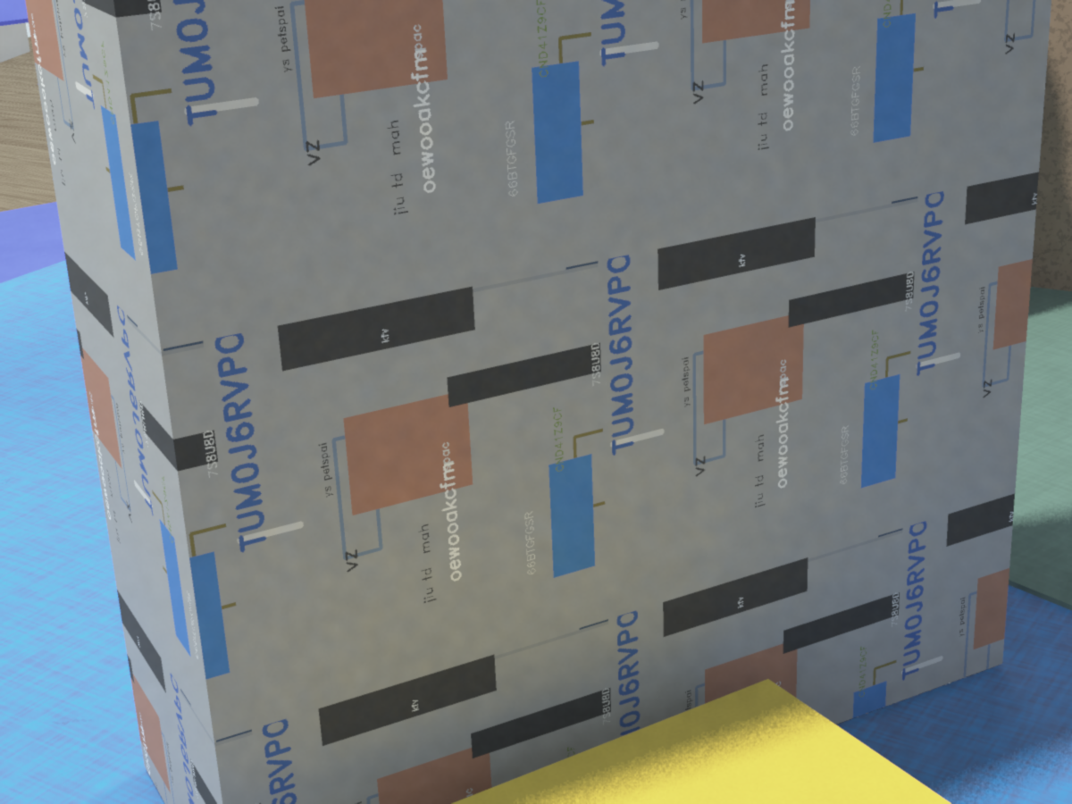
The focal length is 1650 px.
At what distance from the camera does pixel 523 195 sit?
26.0 centimetres

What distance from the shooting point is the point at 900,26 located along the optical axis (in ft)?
0.936

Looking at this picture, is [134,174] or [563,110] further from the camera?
[563,110]

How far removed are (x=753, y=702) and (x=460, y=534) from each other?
6.3cm

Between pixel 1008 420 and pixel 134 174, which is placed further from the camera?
pixel 1008 420

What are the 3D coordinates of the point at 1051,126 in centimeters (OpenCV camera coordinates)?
(17.5, -9.3, 55.8)

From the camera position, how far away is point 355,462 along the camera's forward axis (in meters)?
0.261

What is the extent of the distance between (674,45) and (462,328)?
0.057 m

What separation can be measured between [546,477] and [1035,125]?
0.115 meters

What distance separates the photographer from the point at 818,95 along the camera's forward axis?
0.924 feet

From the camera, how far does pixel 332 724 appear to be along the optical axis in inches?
10.83

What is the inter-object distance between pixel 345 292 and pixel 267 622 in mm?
55

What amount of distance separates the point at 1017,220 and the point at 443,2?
12.9cm

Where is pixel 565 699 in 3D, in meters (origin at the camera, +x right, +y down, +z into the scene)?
(0.005, 0.054, 0.297)

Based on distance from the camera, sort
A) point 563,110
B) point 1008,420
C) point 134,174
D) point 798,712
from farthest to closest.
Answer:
point 1008,420
point 798,712
point 563,110
point 134,174

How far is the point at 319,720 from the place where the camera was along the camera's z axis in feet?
0.897

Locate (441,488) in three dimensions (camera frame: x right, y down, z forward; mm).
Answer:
(-15, 14, 270)

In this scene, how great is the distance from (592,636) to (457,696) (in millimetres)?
27

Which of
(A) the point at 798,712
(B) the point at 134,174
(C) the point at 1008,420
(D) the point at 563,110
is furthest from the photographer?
(C) the point at 1008,420

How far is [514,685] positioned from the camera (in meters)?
0.291

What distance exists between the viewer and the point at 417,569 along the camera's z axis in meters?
0.273

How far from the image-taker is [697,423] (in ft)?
0.957

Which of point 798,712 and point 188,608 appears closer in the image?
point 188,608
